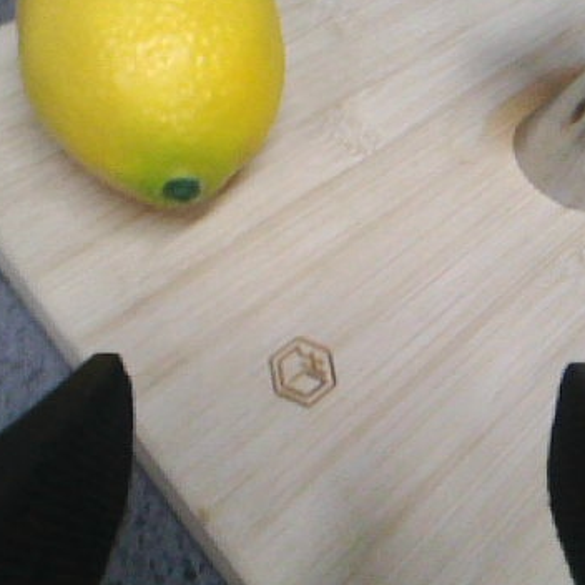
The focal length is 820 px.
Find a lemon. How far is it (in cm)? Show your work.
Position in the image: (147, 15)
Endpoints: (19, 43), (281, 43)
Size in pixels = 281 - 19 = 262 px
Physical size: about 6.2 cm
Depth = focal length * physical size / size in pixels = 820 * 6.2 / 262 = 19.4 cm
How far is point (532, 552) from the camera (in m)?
0.194
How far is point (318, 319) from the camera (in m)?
0.216
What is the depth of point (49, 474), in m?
0.083
